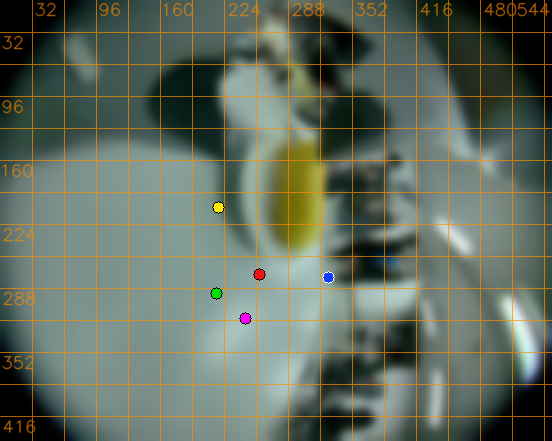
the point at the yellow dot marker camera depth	89 mm
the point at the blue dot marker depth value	2080 mm
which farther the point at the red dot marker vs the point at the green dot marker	the point at the red dot marker
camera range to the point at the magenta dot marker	83 mm
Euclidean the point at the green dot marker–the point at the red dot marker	39 mm
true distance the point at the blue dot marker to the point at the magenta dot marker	2403 mm
